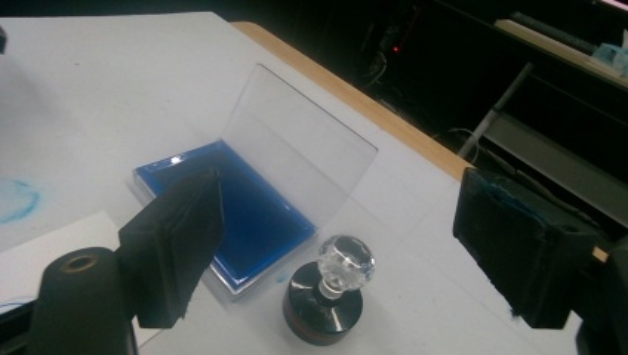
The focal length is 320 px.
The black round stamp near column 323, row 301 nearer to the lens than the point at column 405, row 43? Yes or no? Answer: yes
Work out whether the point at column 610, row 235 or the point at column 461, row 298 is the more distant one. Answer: the point at column 610, row 235
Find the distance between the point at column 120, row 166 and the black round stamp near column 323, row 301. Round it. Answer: 21 cm
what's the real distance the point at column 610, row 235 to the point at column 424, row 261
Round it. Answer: 165 cm
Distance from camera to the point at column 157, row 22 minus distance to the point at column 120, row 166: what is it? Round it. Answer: 22 cm
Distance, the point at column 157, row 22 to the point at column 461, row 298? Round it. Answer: 55 cm
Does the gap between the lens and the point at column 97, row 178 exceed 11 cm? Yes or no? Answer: yes
